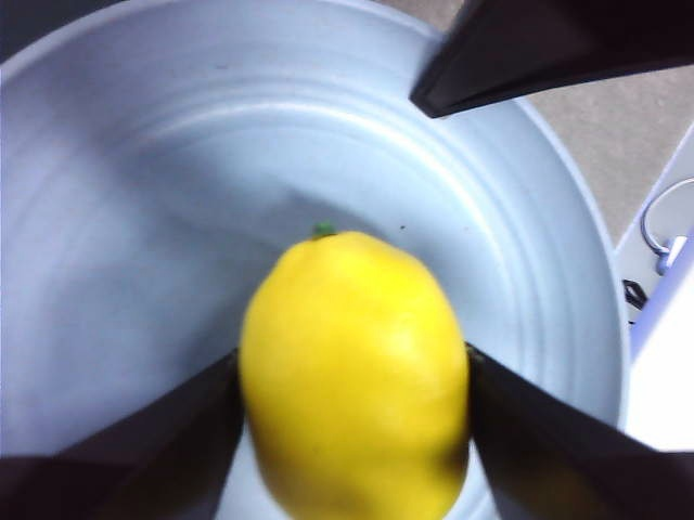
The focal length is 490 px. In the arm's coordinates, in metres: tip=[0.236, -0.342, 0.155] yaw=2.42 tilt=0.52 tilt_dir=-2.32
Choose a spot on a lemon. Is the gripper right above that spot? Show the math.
Lemon: at (352, 374)
Where the gripper would land: (355, 360)
Offset right in the image ~ 0.000 m
Offset up in the image ~ -0.001 m
Image right, in the arm's axes = (cos(yaw), sin(yaw)) = (cos(2.42), sin(2.42)) = (-0.751, 0.661)
Image up, in the arm's axes = (-sin(yaw), cos(yaw)) = (-0.661, -0.751)
Move = offset right * image right + offset up * image up = 0.000 * (-0.751, 0.661) + (-0.001) * (-0.661, -0.751) = (0.001, 0.001) m
New position = tip + move = (0.236, -0.342) + (0.001, 0.001) = (0.237, -0.341) m
Distance to move = sqrt(0.001**2 + 0.001**2) = 0.001 m
Lined up (within 0.02 m)? 0.001 < 0.02, so yes
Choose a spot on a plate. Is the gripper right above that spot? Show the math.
Plate: at (153, 217)
Where the gripper would land: (355, 360)
Offset right in the image ~ -0.066 m
Offset up in the image ~ 0.046 m
Image right, in the arm's axes = (cos(yaw), sin(yaw)) = (cos(2.42), sin(2.42)) = (-0.751, 0.661)
Image up, in the arm's axes = (-sin(yaw), cos(yaw)) = (-0.661, -0.751)
Move = offset right * image right + offset up * image up = -0.066 * (-0.751, 0.661) + 0.046 * (-0.661, -0.751) = (0.019, -0.078) m
New position = tip + move = (0.236, -0.342) + (0.019, -0.078) = (0.255, -0.420) m
Distance to move = sqrt(0.019**2 + (-0.078)**2) = 0.080 m
Lined up (within 0.02 m)? 0.080 >= 0.02, so no
